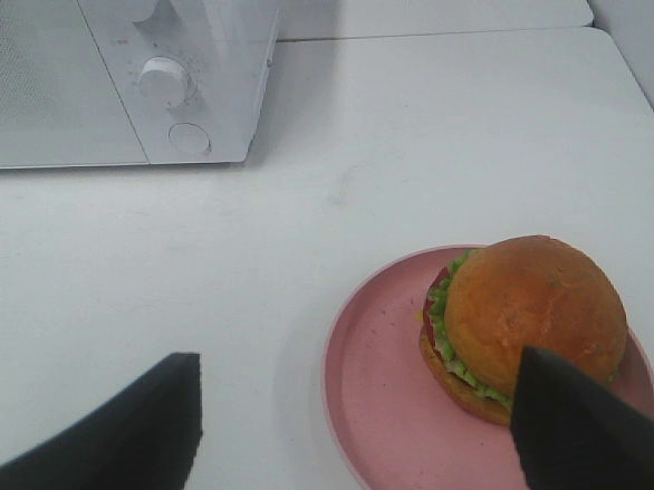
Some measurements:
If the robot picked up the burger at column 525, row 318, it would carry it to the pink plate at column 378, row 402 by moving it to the left in the frame.
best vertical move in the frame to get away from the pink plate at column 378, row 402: up
